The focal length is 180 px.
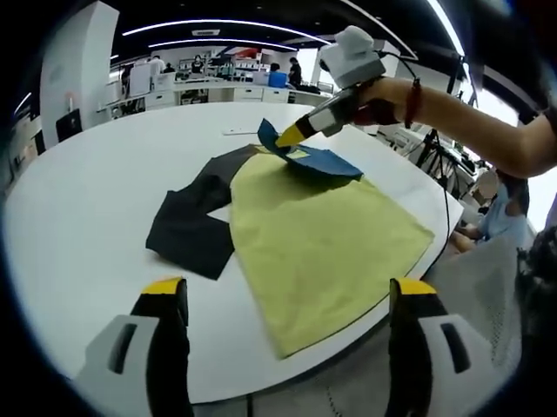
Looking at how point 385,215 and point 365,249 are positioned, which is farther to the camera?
point 385,215

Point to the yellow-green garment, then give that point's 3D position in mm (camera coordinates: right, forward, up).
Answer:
(322, 234), at (53, 264, -45)

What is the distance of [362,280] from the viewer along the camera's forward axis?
0.697ft

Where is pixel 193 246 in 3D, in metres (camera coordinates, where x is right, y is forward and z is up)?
(-0.116, 0.205, -0.052)

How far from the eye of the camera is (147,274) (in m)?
0.161

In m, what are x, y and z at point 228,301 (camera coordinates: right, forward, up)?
(-0.061, 0.168, -0.102)

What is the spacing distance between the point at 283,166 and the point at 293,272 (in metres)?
0.246

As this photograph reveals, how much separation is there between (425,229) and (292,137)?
13.37 inches

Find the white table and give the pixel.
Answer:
(78, 217)

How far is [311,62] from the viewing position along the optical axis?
16.466 feet

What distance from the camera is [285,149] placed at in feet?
0.895

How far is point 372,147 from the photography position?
687 mm

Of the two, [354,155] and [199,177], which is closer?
[199,177]

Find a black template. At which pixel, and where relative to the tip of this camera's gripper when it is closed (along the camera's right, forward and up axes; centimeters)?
[191, 230], offset (-12.5, 9.6, 1.6)

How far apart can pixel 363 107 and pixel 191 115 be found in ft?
2.421

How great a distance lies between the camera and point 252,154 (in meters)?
0.414

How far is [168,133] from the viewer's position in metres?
0.476

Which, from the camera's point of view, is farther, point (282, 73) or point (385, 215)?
point (282, 73)

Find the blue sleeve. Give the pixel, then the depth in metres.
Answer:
(326,161), 0.454 metres

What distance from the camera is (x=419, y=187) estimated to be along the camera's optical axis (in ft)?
1.612
